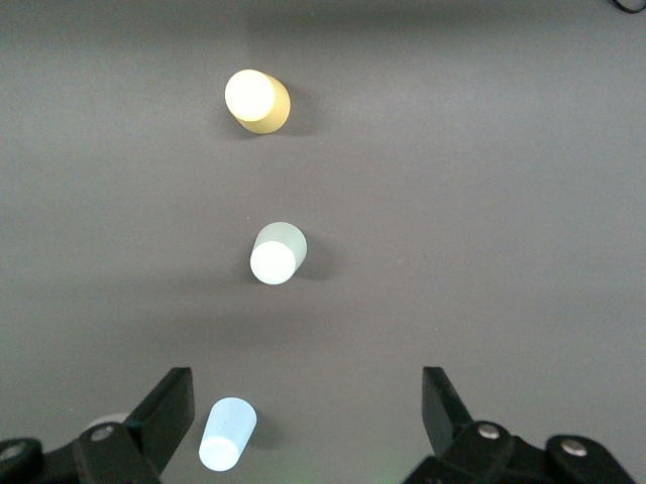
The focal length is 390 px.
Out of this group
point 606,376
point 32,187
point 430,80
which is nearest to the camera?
point 430,80

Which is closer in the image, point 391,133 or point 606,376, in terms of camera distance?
point 391,133

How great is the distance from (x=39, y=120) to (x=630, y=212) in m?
0.843

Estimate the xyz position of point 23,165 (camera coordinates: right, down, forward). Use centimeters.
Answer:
(-42.9, -11.0, 54.9)

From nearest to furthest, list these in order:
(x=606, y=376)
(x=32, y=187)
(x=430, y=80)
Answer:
(x=430, y=80) < (x=32, y=187) < (x=606, y=376)

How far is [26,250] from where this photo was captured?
1.890ft

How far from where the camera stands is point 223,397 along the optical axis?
627 millimetres

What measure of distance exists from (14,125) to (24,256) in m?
0.189

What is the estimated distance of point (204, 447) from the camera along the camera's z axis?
0.550m

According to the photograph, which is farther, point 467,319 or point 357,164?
point 467,319

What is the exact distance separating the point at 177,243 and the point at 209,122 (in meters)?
0.180

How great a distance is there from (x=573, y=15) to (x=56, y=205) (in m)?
0.754

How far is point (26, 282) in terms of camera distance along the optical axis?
0.587 metres

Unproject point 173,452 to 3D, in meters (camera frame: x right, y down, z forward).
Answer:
(-0.051, 0.070, 0.130)

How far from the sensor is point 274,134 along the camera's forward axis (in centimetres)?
53.7

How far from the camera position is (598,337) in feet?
1.959

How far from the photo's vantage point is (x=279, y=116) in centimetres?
49.8

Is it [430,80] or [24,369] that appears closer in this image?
[430,80]

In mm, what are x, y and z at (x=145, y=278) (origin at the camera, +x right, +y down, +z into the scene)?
(-270, 53, 584)

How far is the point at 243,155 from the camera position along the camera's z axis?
54.4 centimetres

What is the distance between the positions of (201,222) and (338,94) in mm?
264

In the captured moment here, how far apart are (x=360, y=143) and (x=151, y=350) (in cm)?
44.9

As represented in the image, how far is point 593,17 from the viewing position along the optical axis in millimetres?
501
